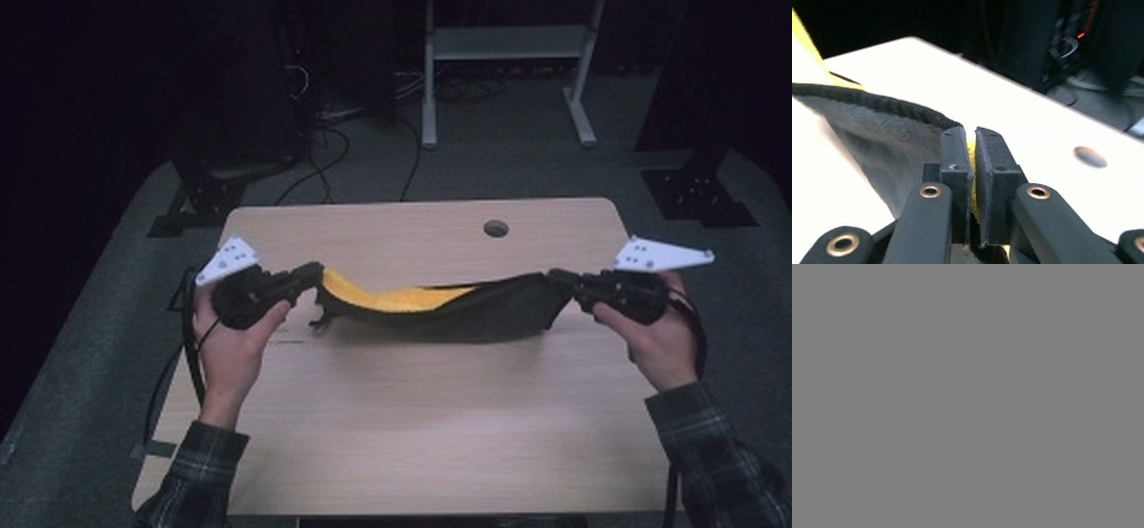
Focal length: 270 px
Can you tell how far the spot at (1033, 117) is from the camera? It's 44.7 centimeters away.
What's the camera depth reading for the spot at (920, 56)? Depth: 60.7 centimeters.
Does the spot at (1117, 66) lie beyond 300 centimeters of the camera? No.
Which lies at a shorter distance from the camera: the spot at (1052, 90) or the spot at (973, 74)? Should be the spot at (973, 74).
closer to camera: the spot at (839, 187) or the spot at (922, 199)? The spot at (922, 199) is nearer the lens.
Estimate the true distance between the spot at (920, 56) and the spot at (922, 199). 58.6 centimeters or so.
